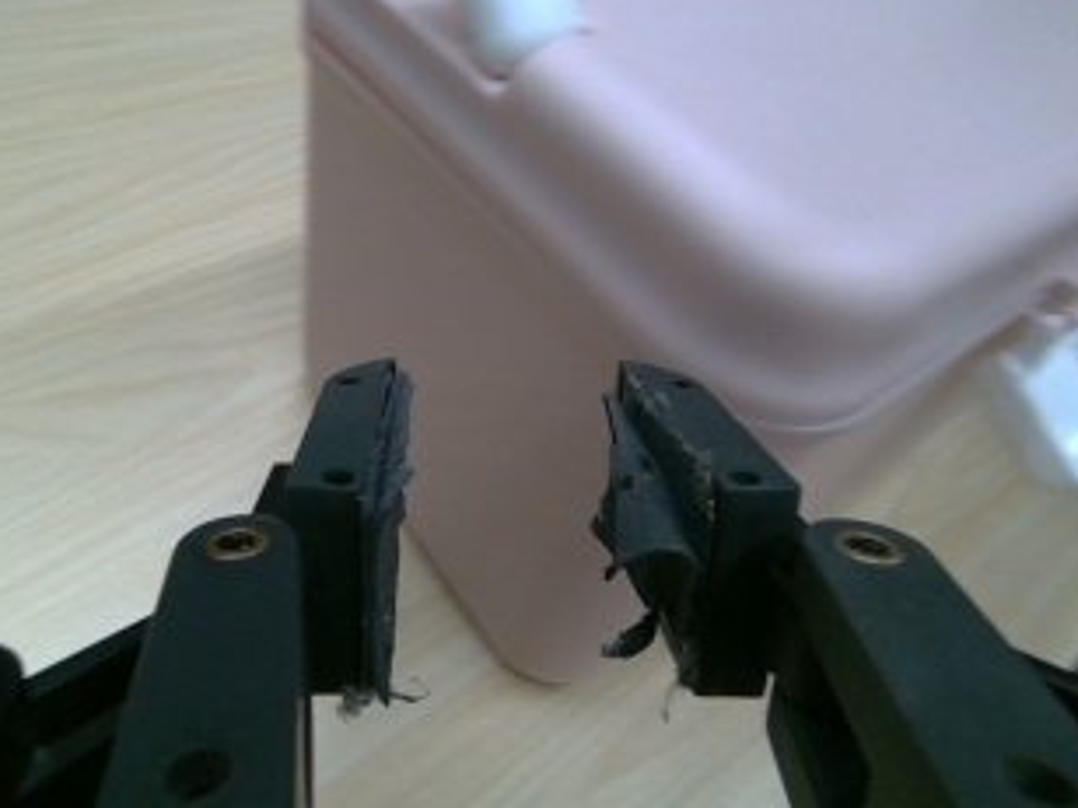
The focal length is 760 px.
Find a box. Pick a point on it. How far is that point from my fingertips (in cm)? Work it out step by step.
Where the fingertips would meet: at (509, 439), depth: about 11.4 cm
Box: at (768, 187), depth: about 11.6 cm
Ahead = object depth - fingertip depth = 11.6 - 11.4 = 0.2 cm
Right of the fingertips: about 4.0 cm
Down from the fingertips: about -3.8 cm
Total distance = sqrt(ahead^2 + right^2 + down^2) = sqrt(0.2^2 + 4.0^2 + (-3.8)^2) = 5.5 cm
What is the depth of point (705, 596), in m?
0.08
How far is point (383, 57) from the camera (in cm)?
15.3
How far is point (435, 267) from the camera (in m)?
0.17
